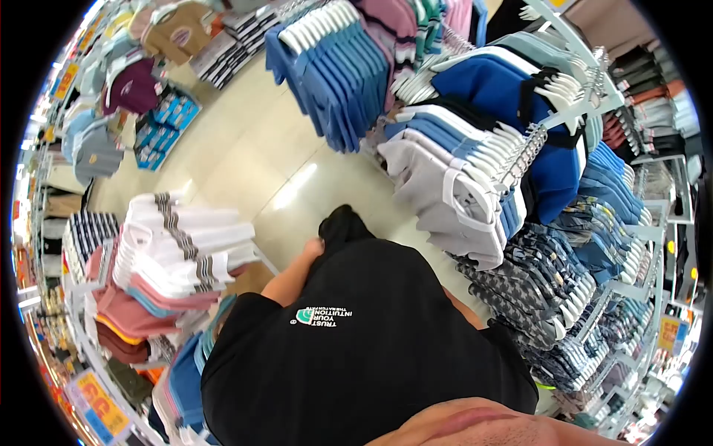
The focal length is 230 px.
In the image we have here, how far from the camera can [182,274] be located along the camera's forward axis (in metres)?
0.58

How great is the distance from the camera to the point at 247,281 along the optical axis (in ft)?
5.30

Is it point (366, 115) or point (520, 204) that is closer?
point (520, 204)

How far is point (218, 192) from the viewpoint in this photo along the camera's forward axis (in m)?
1.56

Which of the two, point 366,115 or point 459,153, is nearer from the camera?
point 459,153

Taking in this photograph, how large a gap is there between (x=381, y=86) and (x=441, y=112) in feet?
0.77

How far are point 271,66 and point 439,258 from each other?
55.30 inches

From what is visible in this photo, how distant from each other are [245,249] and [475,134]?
47.92 inches

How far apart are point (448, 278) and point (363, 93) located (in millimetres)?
1257

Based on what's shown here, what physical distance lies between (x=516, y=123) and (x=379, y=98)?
0.44 metres

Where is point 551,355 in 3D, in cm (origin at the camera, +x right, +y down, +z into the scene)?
(81.1, 53.0, 61.5)

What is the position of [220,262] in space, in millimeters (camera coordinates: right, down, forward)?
(-577, 121, 791)

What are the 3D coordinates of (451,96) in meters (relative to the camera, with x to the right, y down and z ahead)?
(0.259, -0.398, 0.547)

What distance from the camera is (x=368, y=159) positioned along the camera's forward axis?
58.31 inches

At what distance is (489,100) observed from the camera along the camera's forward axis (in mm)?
443

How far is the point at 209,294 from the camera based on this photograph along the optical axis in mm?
709

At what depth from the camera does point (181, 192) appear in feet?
5.11

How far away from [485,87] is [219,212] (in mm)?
1587

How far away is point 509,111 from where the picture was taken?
412 millimetres

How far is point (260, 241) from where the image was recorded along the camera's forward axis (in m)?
1.58
